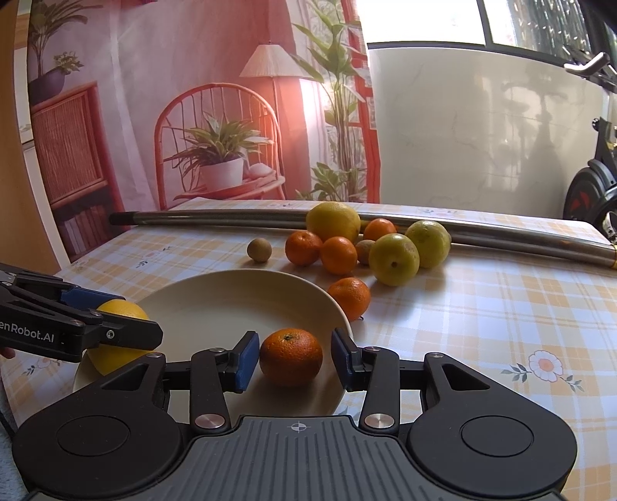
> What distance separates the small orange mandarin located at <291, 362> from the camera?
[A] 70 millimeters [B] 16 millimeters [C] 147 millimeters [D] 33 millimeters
[C] 147 millimeters
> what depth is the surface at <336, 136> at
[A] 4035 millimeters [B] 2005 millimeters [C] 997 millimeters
[C] 997 millimeters
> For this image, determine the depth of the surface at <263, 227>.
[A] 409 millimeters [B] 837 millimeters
[A] 409 millimeters
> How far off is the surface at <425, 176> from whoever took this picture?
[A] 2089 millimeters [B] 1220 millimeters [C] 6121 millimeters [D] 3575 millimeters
[B] 1220 millimeters
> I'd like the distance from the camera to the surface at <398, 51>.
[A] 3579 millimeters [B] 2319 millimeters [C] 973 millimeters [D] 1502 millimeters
[C] 973 millimeters
